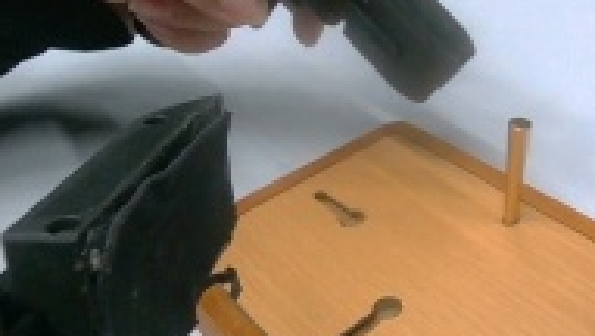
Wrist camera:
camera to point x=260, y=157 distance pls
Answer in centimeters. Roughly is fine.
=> I'd say 34 centimeters.
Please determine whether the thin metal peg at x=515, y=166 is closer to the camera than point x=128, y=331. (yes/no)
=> no
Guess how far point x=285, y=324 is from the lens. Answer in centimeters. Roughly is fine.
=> 22 centimeters.
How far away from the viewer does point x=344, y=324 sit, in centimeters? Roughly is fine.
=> Estimated at 21 centimeters.
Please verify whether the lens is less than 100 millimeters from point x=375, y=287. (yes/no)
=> no
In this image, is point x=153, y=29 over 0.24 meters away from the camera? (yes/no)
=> yes
